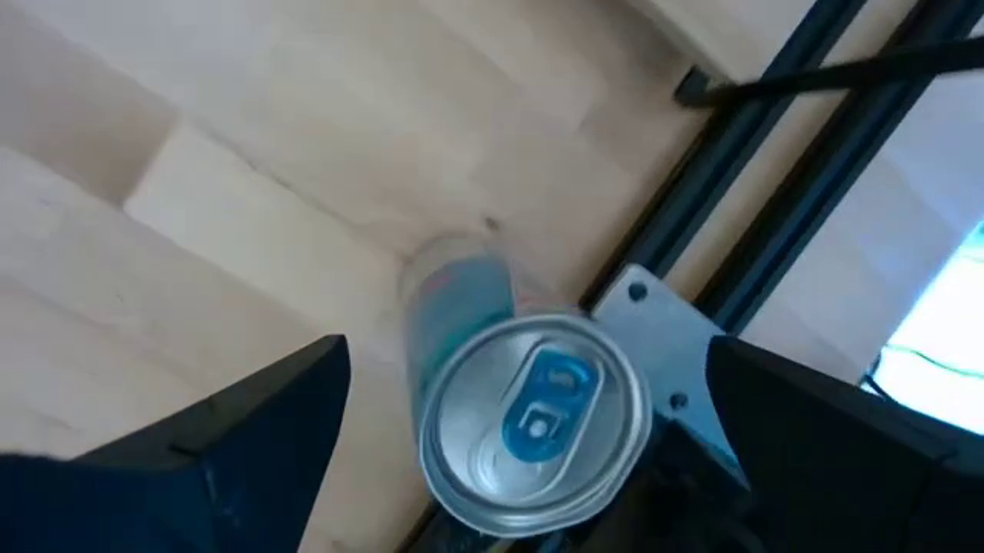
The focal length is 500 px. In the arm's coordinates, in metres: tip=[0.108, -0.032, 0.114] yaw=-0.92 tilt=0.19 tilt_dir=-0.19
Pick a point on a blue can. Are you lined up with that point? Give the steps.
Blue can: at (523, 403)
Spot straight below the gripper: (522, 332)
Error right in the picture ≈ 0.000 m
Error up in the picture ≈ -0.019 m
Picture right, in the arm's axes = (cos(yaw), sin(yaw)) = (cos(-0.92), sin(-0.92)) = (0.606, -0.796)
Picture up, in the arm's axes = (-sin(yaw), cos(yaw)) = (0.796, 0.606)
Move = error right × picture right + error up × picture up = 0.000 × (0.606, -0.796) + (-0.019) × (0.796, 0.606) = (-0.015, -0.012) m
Target = tip + move = (0.108, -0.032) + (-0.015, -0.012) = (0.093, -0.044) m
Length of the move = √((-0.015)² + (-0.012)²) = 0.019 m
Lined up (within 0.02 m)? 0.019 < 0.02, so yes
